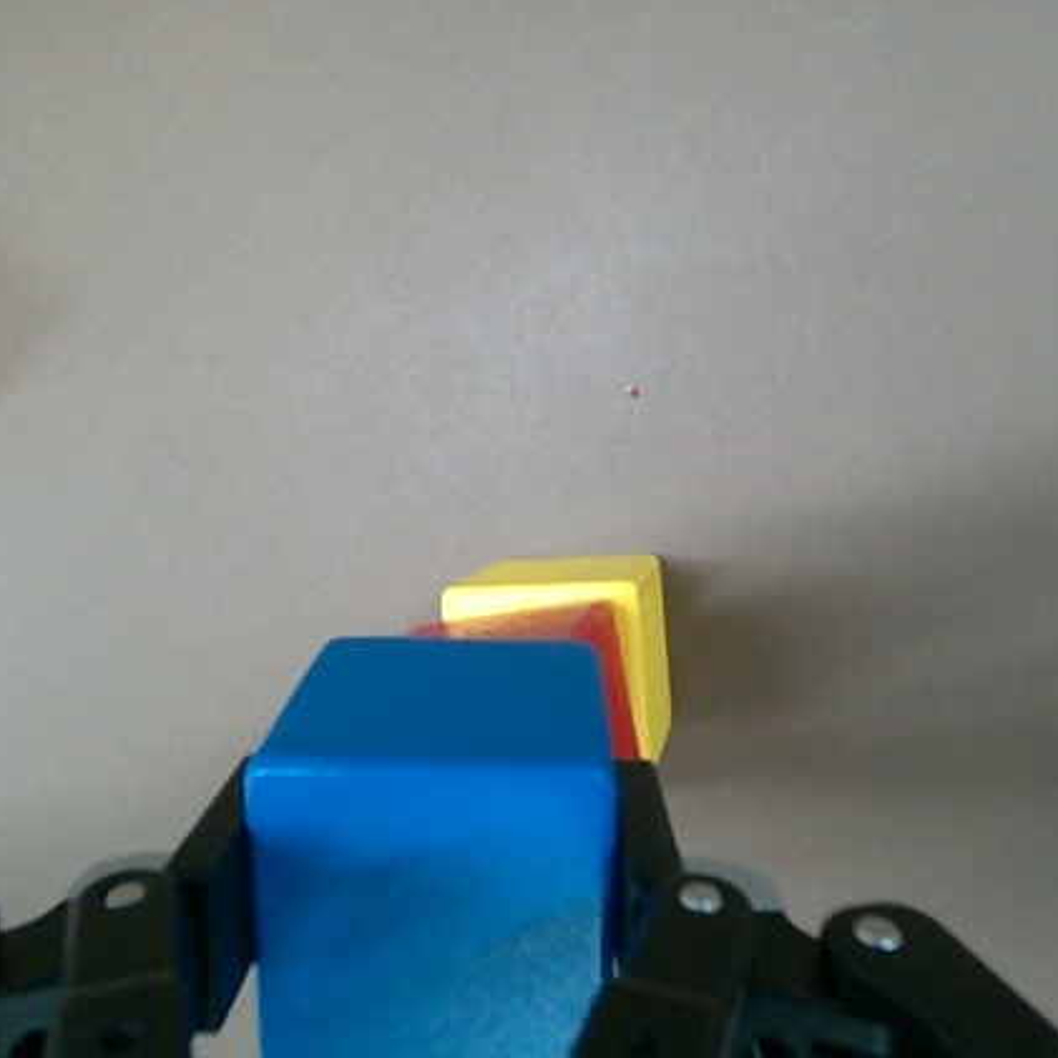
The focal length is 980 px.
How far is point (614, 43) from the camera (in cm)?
27.3
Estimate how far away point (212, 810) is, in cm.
13.7
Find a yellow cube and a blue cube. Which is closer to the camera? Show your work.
Yellow cube: pixel (513, 586), depth ≈ 23.6 cm
Blue cube: pixel (428, 792), depth ≈ 13.3 cm
Compare the depths: 13.3 < 23.6
Closer to the camera: blue cube
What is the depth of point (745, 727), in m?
0.271
